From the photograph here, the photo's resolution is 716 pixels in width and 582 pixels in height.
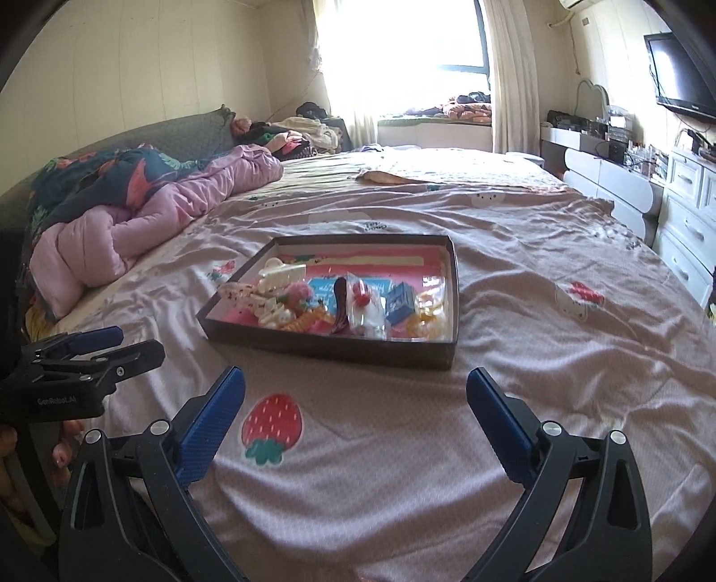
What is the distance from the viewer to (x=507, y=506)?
0.121m

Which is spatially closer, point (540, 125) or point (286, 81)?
point (540, 125)

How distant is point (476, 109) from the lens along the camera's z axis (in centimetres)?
209.0

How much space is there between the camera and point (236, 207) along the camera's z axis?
2.537ft

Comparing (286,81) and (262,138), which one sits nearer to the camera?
(262,138)

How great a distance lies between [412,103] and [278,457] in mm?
3187

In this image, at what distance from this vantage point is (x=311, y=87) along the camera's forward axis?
90.79 inches

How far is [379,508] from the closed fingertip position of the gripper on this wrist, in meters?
0.110

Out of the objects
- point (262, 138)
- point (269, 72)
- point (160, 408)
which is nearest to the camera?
point (160, 408)

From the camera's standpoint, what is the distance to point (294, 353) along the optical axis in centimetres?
27.7

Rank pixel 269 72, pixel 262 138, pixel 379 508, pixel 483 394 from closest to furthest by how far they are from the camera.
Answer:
1. pixel 483 394
2. pixel 379 508
3. pixel 262 138
4. pixel 269 72

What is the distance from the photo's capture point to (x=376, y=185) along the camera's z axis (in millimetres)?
864

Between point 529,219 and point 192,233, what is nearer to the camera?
point 529,219

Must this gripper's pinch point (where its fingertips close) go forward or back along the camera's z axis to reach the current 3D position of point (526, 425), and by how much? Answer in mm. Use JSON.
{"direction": "back", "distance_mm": 62}

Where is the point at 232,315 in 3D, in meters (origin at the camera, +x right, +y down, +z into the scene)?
(-0.156, 0.028, 0.323)

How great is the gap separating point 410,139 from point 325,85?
1.088 meters

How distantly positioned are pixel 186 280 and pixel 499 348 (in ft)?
1.706

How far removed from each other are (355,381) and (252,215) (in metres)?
0.634

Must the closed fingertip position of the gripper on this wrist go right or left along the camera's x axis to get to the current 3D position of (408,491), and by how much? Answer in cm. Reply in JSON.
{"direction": "right", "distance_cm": 3.6}

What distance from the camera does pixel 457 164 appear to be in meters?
1.049

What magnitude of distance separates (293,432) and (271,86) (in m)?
3.398

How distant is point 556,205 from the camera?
53.7 cm

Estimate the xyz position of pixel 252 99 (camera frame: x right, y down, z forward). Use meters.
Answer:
(-1.092, -2.069, 2.233)

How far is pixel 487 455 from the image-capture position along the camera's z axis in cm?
16.1

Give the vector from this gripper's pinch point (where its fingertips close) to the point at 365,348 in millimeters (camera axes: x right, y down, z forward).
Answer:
(8, 13, 117)

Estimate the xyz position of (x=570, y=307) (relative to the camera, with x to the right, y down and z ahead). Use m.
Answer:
(0.270, 0.017, 0.267)

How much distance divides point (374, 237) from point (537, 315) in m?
0.268
